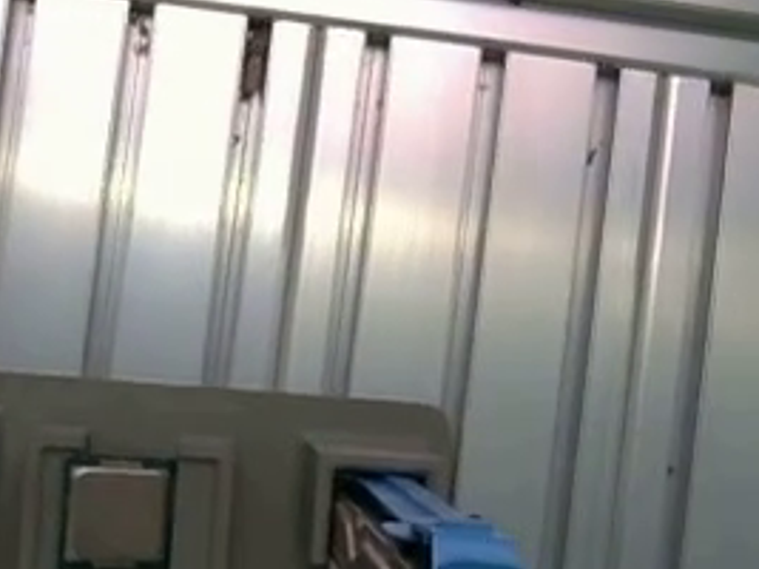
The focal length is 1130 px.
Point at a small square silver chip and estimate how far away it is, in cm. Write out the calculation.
Position in the image: (117, 513)
Edges: (66, 516), (166, 516)
Span in pixels = 166 − 66 = 100 px
True span ≈ 3.1 cm
Distance = focal length × true span ÷ span in pixels = 1130 × 3.1 ÷ 100 = 35.0 cm
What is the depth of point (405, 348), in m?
0.379
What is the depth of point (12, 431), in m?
0.363
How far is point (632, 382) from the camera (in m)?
0.384
